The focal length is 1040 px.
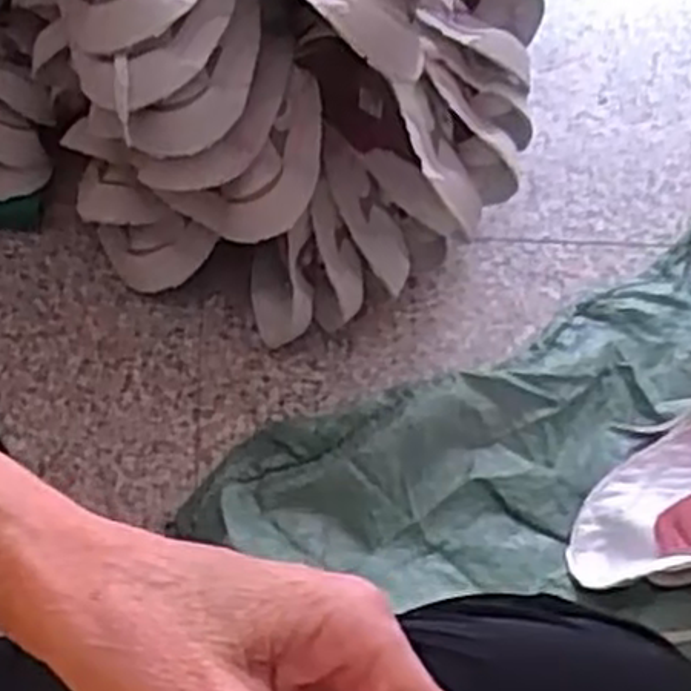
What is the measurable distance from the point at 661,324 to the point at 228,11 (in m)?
0.45

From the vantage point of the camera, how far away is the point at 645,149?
1021mm

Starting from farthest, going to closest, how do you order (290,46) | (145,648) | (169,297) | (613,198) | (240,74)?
(613,198), (169,297), (290,46), (240,74), (145,648)

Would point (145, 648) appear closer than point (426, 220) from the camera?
Yes

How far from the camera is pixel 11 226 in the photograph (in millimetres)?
891

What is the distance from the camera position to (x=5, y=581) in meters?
0.25

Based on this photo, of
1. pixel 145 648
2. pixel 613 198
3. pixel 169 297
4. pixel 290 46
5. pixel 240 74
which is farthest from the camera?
pixel 613 198

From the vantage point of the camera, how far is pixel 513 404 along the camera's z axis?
827mm

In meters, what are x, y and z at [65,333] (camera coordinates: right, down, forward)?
(-0.237, -0.010, 0.854)

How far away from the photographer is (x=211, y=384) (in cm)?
85.7

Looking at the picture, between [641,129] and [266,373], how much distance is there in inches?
17.62

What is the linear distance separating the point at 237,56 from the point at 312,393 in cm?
29.1

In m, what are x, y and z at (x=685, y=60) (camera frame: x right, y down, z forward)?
(0.330, -0.282, 1.066)

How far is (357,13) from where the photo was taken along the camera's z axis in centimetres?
62.3

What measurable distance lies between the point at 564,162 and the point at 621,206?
6.6cm

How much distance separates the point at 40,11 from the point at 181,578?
2.213 ft

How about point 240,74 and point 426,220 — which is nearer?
point 240,74

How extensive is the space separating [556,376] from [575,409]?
0.094 ft

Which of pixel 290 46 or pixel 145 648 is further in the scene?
pixel 290 46

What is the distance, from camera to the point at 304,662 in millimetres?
250

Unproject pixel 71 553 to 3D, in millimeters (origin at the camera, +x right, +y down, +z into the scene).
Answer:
(-67, 51, 251)

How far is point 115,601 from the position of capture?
24.2cm

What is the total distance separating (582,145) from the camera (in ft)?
3.33
